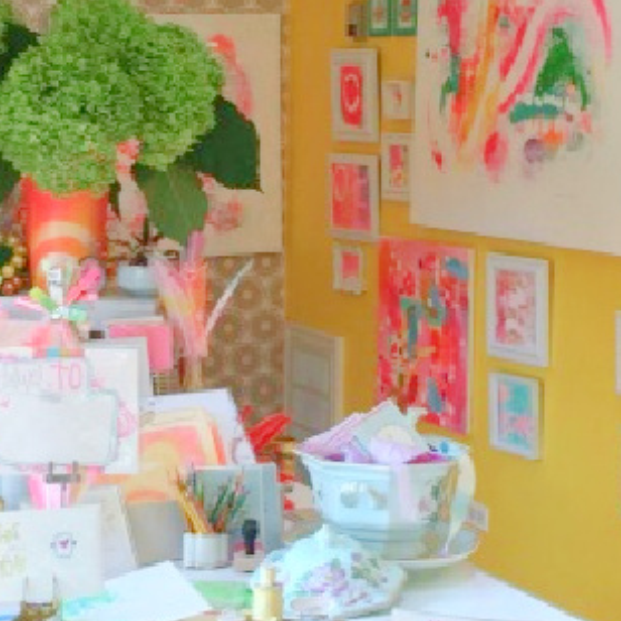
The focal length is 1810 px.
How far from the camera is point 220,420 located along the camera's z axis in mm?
2873

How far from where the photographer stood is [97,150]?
282cm

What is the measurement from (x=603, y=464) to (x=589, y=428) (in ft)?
0.34

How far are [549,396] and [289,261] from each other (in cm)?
162

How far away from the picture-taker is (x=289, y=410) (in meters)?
6.23

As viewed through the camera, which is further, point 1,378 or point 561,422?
point 561,422

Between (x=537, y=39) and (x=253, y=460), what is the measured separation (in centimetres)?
219

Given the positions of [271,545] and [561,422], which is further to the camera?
[561,422]

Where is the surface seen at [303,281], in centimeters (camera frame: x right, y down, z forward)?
(-2, -10, 613)

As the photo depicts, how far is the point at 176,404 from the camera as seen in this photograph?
286 centimetres

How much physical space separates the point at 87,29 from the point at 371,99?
9.25 ft

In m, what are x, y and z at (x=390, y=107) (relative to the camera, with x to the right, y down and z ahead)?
(0.24, -0.61, 5.50)

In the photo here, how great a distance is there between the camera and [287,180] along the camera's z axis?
6.18m

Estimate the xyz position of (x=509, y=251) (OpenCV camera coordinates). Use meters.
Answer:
(0.54, -0.16, 4.96)

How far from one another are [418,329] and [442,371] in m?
0.18

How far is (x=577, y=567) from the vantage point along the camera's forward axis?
187 inches

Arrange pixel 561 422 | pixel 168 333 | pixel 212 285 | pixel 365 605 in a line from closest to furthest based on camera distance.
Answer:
pixel 365 605 → pixel 168 333 → pixel 561 422 → pixel 212 285

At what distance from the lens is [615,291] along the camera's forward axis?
14.8 ft

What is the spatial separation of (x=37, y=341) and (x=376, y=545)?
590 millimetres

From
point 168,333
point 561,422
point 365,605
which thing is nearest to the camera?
point 365,605

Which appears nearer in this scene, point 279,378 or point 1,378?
point 1,378

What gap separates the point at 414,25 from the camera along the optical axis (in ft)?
17.5

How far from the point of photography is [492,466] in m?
5.09
